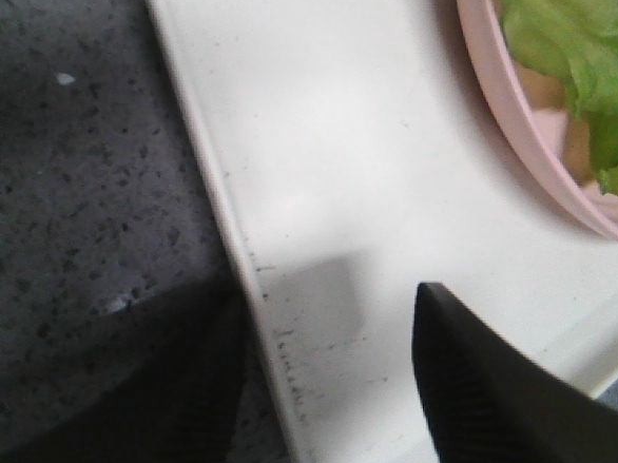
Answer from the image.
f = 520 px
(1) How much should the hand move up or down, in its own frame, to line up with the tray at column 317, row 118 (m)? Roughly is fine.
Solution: Shift 0.04 m up.
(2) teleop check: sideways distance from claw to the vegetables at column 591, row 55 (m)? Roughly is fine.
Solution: Roughly 0.09 m right.
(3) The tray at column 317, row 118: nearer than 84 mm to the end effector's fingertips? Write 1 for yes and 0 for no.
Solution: 1
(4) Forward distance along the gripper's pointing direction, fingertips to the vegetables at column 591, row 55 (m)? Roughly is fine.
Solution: 0.07 m.
